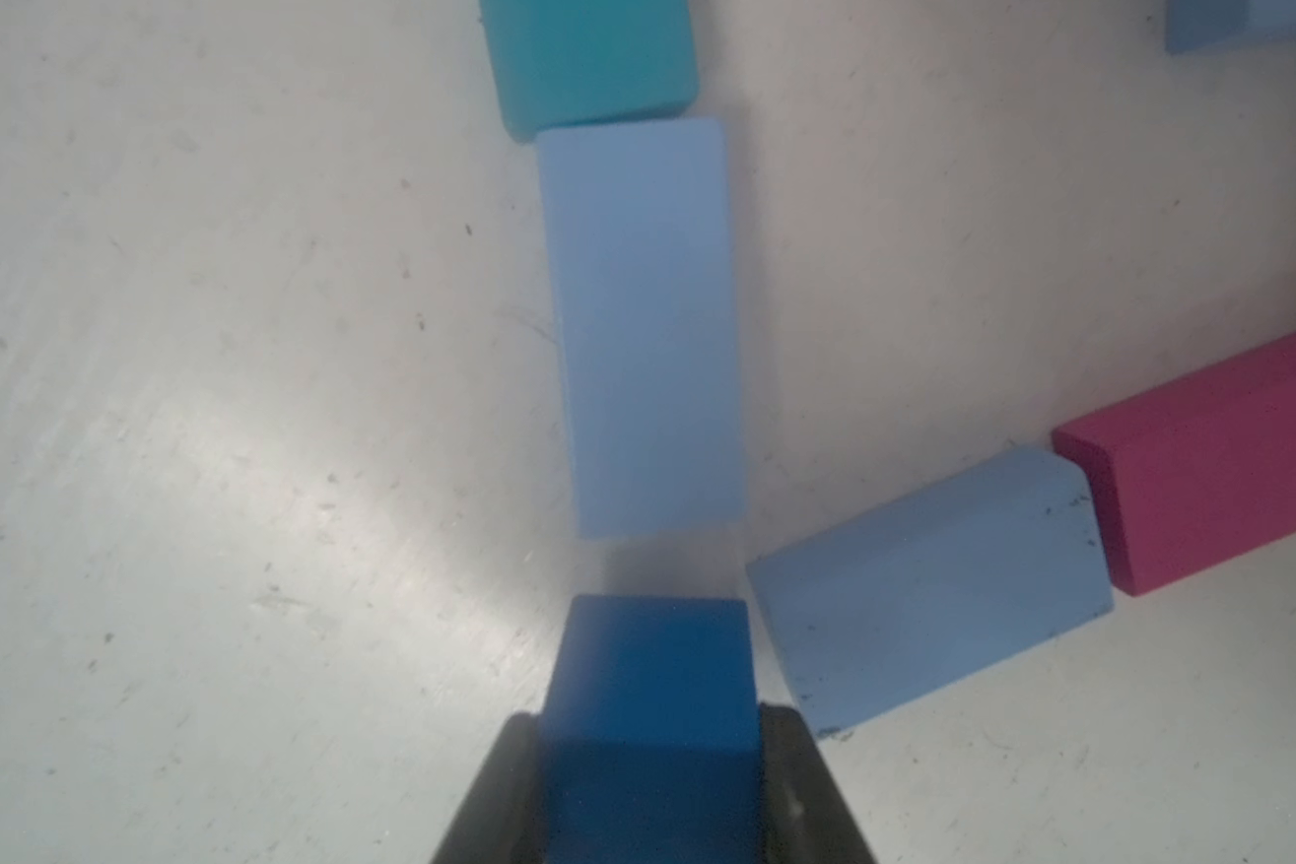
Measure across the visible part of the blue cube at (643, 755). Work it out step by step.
Actual span ≈ 2.7 cm
Endpoints: (543, 753), (761, 759)
Apparent span = sqrt((761 - 543)^2 + (759 - 753)^2) = 218 px
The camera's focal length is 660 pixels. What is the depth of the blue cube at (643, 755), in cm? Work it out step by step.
Depth = focal length * actual span / apparent span = 660 * 2.7 / 218 = 8.2 cm
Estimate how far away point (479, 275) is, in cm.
10.9
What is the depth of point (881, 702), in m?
0.116
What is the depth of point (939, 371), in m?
0.122
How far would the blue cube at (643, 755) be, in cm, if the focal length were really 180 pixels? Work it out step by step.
Depth = focal length * actual span / apparent span = 180 * 2.7 / 218 = 2.2 cm
